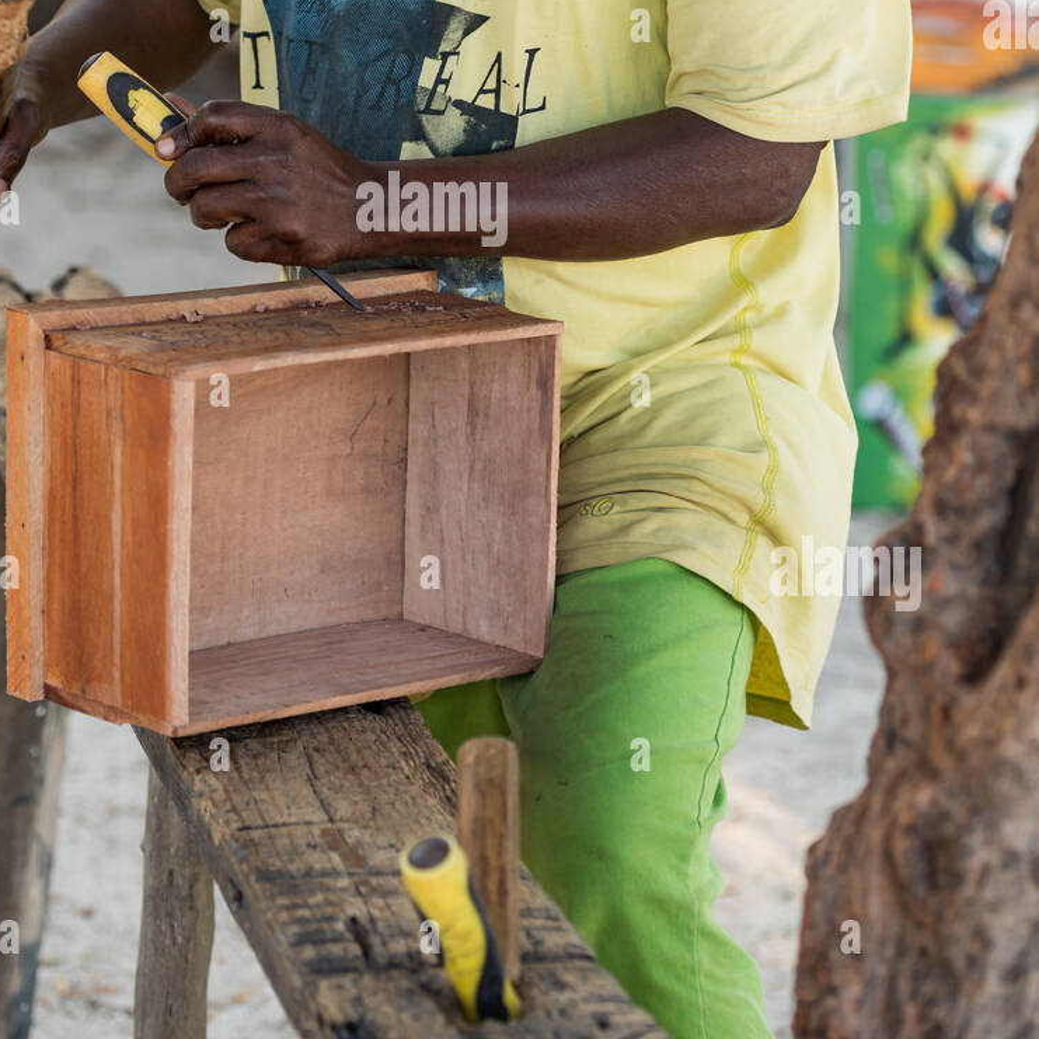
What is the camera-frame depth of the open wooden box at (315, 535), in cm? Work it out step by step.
Edge pixels: (4, 497), (556, 497)
True span across the view ≈ 31.0 cm
Span in the image = 556 - 4 = 552 px
Focal length ≈ 5920 px
Depth = focal length · true span / span in the image = 5920 · 31.0 / 552 = 332.5 cm
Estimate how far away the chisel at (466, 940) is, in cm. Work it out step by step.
Edge pixels: (423, 840), (490, 1020)
True span across the view ≈ 9.6 cm
Span in the image = √((490 - 423)² + (1020 - 840)²) = 192 px
Depth = focal length · true span / span in the image = 5920 · 9.6 / 192 = 296.0 cm
